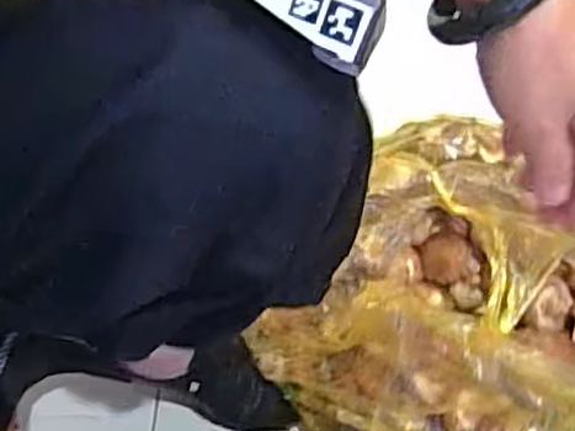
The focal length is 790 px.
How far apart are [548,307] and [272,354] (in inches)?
10.86

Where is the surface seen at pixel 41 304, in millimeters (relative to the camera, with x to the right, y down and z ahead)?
(-141, 52, 451)

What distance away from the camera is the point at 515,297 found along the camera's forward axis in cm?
66.8

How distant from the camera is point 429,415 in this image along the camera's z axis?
67.8 centimetres

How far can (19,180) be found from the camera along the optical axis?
412 millimetres

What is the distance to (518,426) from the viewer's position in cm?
64.8

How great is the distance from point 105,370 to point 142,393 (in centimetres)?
9.4

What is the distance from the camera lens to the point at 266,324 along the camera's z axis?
723 millimetres

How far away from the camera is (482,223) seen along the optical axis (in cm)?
68.4

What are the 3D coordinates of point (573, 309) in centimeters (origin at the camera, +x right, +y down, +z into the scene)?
(27.2, 9.1, 74.6)

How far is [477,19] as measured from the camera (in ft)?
1.085

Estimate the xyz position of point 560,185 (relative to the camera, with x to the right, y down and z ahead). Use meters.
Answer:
(0.129, -0.013, 0.376)

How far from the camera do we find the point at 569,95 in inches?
13.21

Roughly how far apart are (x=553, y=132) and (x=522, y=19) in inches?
2.25

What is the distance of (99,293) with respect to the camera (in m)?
0.444
